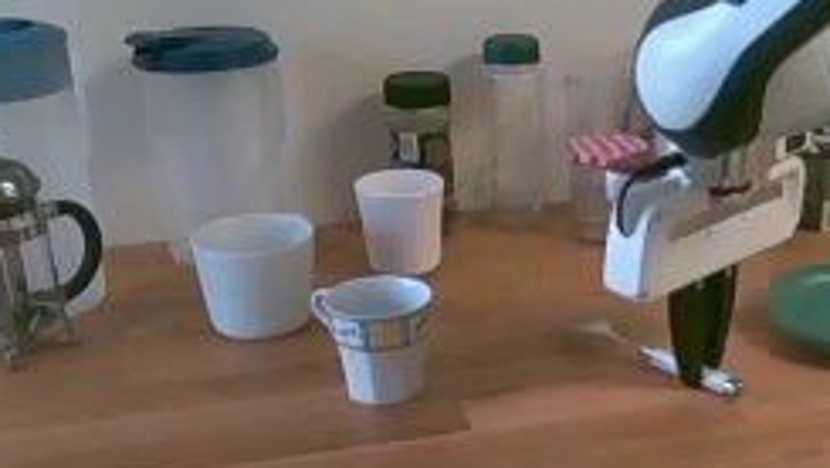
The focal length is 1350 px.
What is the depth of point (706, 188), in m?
0.952
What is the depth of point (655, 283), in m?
0.938
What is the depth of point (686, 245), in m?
0.953
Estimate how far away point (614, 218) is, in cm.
91.4
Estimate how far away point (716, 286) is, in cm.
101.6
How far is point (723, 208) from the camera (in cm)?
97.8
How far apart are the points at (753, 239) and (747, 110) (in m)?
0.243
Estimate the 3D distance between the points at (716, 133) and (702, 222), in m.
0.175
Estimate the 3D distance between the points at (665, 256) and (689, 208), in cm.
3.7
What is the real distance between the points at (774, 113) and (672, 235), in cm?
16.0
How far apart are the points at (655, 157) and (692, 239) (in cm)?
6.4
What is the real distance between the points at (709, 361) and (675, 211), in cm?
15.8
